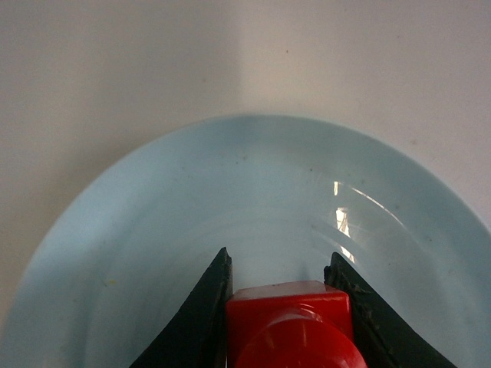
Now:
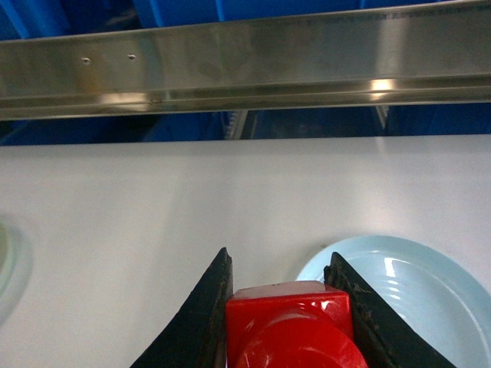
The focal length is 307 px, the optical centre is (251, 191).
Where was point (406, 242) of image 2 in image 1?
[327, 123]
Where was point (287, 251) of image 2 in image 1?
[77, 160]
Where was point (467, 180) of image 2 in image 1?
out of view
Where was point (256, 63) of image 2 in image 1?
out of view
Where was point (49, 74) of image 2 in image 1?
out of view
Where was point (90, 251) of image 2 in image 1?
out of view
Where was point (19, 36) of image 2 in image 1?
out of view
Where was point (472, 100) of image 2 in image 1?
out of view
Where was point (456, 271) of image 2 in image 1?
[428, 183]
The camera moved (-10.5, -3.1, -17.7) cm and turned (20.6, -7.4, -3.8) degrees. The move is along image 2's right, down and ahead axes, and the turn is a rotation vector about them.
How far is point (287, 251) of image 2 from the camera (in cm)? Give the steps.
Match in image 1: (77, 160)
Lens distortion: small
Corrected for the turn = (77, 160) rotated by (-20.6, 7.4, 3.8) degrees = (122, 261)
Disparity in x = 122 - 287 = -165 px
Pixels from centre = 122 - 251 = -129 px
Depth = (focal length · move right - pixels from centre · move ahead) / disparity = (307 · (-10.5) - (-129) · (-17.7)) / (-165) = (-3223.5 - 2283.3) / (-165) = -5506.8 / (-165) = 33.4 cm
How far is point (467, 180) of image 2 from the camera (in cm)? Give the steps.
Match in image 1: out of view, so can't triangulate
Depth ≈ 36.6 cm
